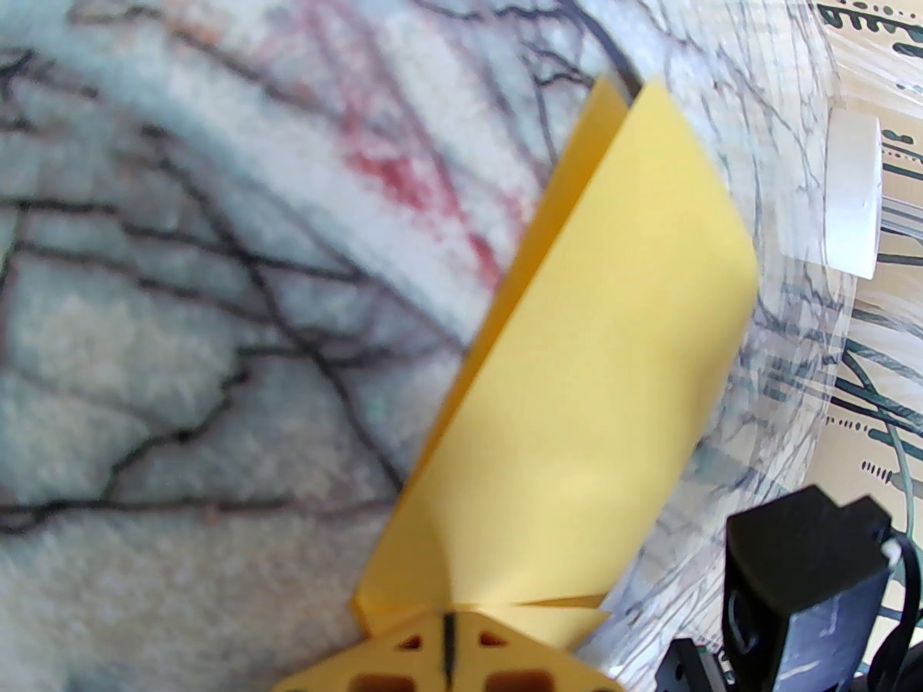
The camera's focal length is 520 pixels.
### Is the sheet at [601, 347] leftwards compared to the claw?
No.

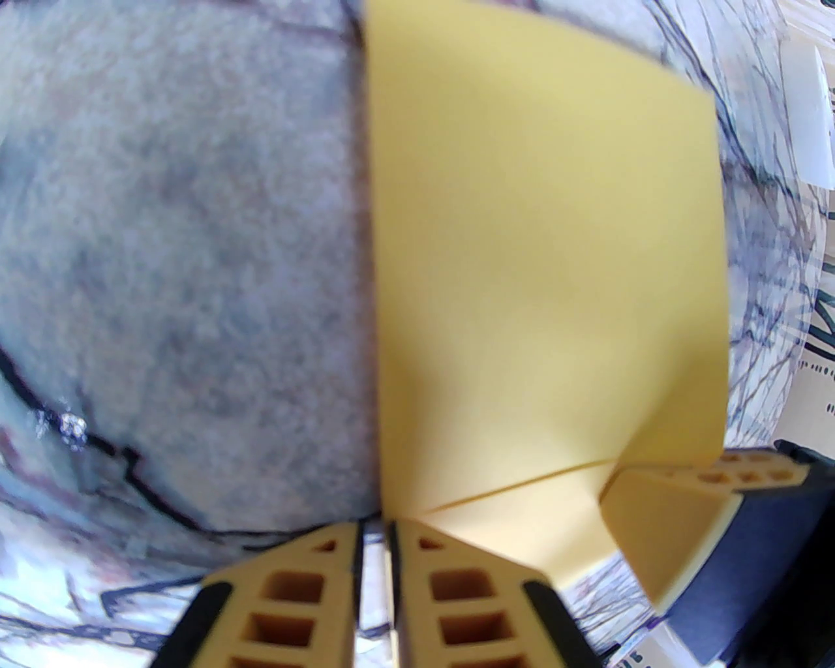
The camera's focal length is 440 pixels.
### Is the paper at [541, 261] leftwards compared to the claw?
No.

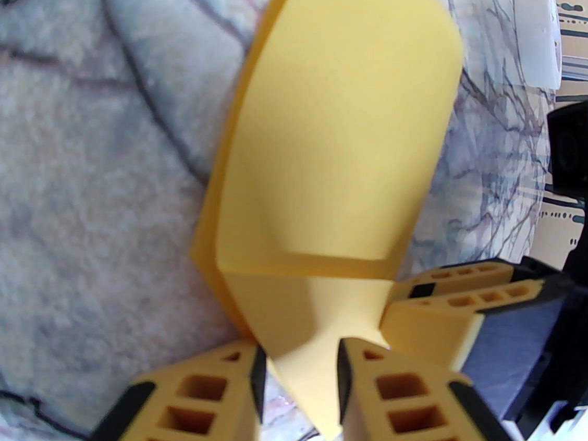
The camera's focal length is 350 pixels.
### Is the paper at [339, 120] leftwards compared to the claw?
No.

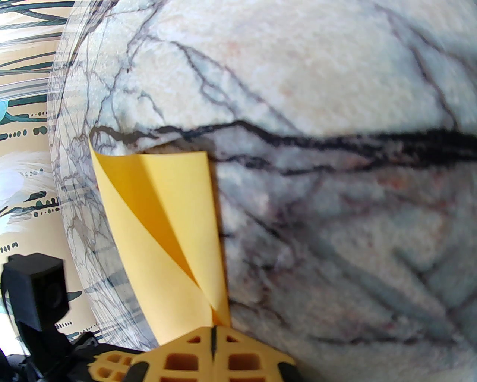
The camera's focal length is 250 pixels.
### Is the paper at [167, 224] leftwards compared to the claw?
Yes.

